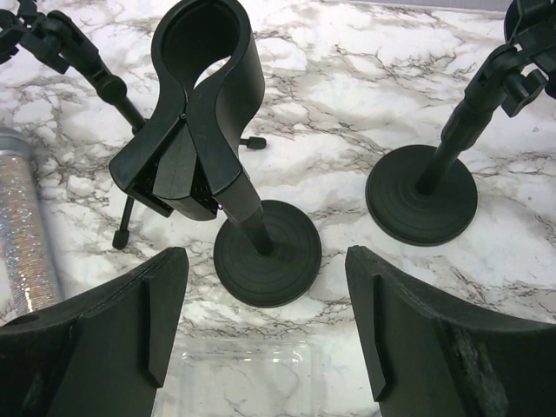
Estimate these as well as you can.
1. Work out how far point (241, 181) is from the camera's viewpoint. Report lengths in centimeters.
12.9 centimeters
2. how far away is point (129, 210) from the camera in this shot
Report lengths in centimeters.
36.4 centimeters
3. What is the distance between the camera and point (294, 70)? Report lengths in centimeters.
43.3 centimeters
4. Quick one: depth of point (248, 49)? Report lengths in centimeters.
14.0 centimeters
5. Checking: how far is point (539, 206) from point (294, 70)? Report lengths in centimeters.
31.4 centimeters
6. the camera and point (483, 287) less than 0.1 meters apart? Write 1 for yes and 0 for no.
0
